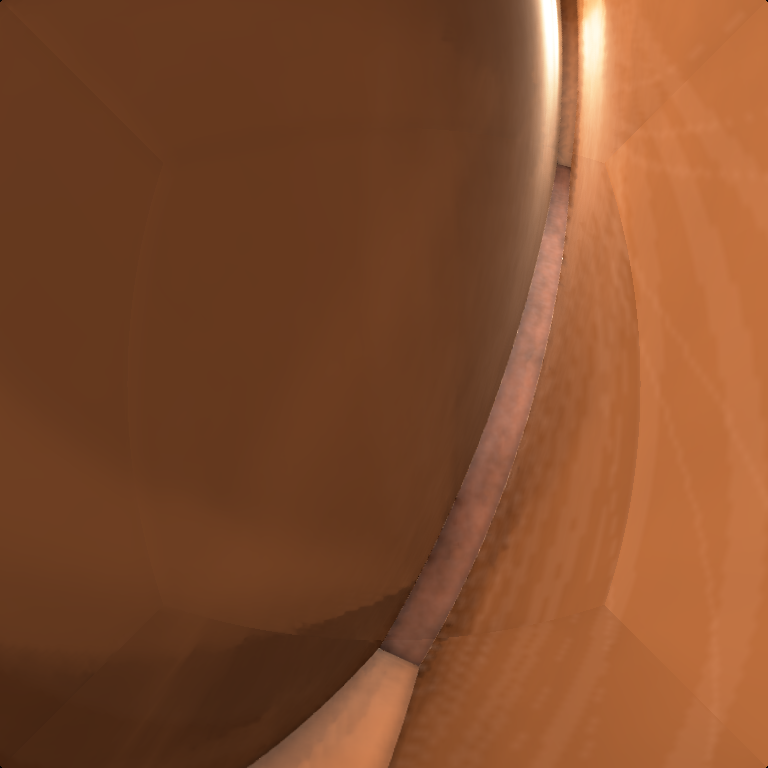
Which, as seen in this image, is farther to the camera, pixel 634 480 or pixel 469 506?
pixel 469 506

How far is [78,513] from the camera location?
47mm

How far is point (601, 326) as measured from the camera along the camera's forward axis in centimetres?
38.6

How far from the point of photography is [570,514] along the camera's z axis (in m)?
0.27

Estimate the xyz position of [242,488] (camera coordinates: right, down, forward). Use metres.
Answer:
(-0.049, 0.036, 0.102)

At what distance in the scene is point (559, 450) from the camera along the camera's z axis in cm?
44.3

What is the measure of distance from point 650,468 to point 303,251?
21.1cm

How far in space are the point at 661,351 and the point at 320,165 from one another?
0.24 metres

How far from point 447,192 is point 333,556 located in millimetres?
254

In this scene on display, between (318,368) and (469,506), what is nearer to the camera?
(318,368)

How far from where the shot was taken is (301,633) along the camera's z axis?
194 mm

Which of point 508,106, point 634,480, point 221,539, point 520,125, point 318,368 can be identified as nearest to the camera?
point 221,539

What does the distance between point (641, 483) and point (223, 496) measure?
21.8 centimetres

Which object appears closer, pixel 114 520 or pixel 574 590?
pixel 114 520

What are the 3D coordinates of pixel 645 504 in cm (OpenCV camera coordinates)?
(14.8, 6.8, 13.4)

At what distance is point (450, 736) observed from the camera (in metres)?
0.19

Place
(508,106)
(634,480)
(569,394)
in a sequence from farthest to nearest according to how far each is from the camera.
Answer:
(569,394) → (508,106) → (634,480)

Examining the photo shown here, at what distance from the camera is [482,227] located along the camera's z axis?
0.29 meters

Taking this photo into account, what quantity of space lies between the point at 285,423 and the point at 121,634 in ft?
0.32

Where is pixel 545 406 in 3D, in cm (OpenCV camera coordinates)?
(44.4, 6.2, 82.1)

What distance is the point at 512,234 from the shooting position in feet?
1.65

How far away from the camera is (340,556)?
0.704ft

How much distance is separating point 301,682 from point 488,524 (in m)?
1.05
